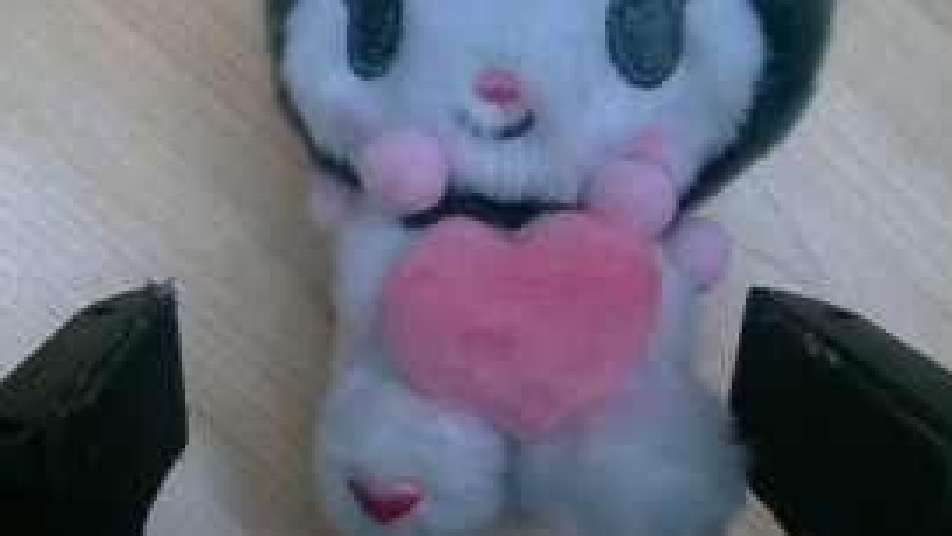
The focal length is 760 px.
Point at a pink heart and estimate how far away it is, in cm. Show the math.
Location: (516, 313)
Endpoints: (402, 253), (633, 364)
Apparent size = sqrt((633 - 402)^2 + (364 - 253)^2) = 256 px
Real size: about 2.8 cm
Distance from the camera = focal length * real size / apparent size = 760 * 2.8 / 256 = 8.3 cm
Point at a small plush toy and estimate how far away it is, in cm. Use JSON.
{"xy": [547, 40], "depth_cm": 8.5}
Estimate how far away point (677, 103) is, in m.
0.085
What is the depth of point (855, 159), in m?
0.135
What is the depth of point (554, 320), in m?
0.082
